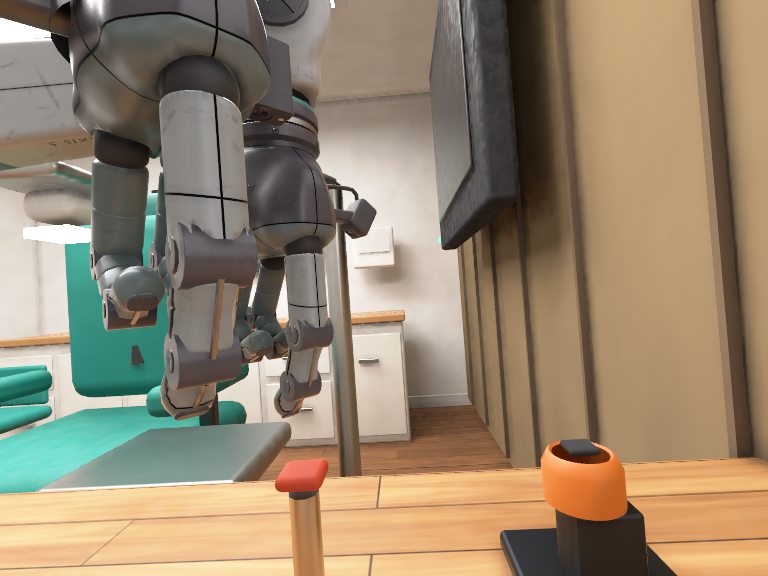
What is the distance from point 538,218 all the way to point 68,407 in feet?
11.14

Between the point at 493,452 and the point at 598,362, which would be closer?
the point at 598,362

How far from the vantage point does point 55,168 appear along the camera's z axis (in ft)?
3.46

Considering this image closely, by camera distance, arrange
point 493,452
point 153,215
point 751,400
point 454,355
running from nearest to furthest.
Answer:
point 751,400 < point 153,215 < point 493,452 < point 454,355

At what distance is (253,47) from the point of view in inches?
4.42

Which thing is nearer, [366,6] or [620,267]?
[620,267]

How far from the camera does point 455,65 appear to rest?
137.1 centimetres

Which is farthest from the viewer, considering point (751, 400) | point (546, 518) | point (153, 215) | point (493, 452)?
point (493, 452)

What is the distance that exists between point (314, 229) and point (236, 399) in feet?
9.36

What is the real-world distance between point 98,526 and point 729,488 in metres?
0.84

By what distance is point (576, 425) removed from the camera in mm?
1192

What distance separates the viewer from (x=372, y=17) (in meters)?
2.61

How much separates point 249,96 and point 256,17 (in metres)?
0.02

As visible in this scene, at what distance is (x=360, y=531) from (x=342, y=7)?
8.965ft

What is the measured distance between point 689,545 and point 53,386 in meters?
3.70

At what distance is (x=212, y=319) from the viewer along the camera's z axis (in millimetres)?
113

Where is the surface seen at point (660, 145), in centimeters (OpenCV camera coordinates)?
(53.2, -27.4, 73.4)

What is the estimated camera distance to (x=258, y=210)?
20.8 cm

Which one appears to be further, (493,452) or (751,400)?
(493,452)

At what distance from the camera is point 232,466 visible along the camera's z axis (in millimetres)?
673

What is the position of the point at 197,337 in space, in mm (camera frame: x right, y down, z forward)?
(-55, 15, 112)

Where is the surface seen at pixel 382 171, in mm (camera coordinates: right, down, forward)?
(-14, -1112, 3638)

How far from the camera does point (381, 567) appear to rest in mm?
398
